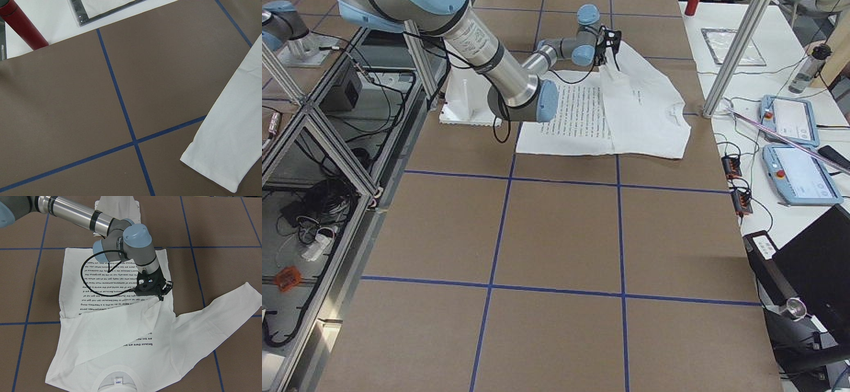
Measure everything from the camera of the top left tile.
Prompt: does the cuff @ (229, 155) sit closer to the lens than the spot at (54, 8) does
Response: yes

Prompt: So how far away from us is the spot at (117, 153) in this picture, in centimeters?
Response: 47.3 cm

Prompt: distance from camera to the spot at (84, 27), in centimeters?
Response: 78.5 cm

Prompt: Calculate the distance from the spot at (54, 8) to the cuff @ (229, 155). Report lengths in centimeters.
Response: 88.1 cm

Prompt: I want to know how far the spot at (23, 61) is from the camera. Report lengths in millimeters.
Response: 620 mm

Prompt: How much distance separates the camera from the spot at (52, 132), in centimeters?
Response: 51.5 cm

